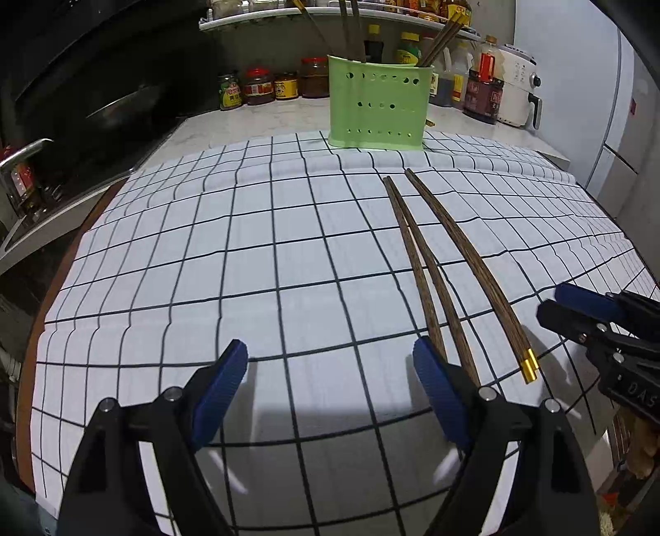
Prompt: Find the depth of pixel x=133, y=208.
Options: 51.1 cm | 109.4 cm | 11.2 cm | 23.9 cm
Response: 23.9 cm

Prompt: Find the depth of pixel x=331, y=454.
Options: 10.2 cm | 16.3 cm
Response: 10.2 cm

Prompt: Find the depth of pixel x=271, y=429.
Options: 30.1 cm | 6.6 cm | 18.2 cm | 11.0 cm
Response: 11.0 cm

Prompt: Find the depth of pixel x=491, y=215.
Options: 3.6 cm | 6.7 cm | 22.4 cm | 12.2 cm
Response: 22.4 cm

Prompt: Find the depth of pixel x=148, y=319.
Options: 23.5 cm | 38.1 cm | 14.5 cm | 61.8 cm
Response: 14.5 cm

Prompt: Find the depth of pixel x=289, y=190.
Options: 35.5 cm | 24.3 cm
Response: 24.3 cm

